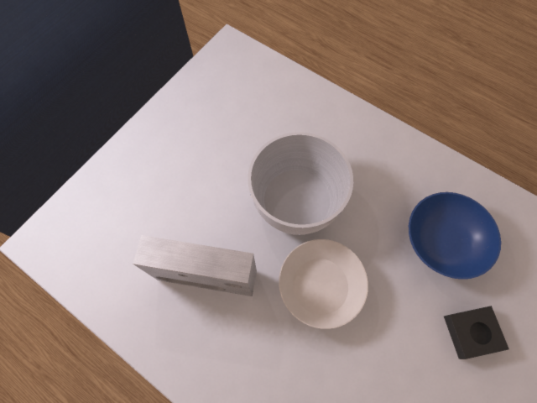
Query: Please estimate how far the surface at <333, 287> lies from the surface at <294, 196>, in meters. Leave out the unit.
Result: 0.17
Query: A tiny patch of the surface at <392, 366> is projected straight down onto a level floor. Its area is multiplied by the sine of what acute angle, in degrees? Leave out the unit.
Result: 90
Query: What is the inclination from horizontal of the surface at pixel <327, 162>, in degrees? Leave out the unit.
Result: 78
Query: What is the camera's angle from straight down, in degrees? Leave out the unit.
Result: 22
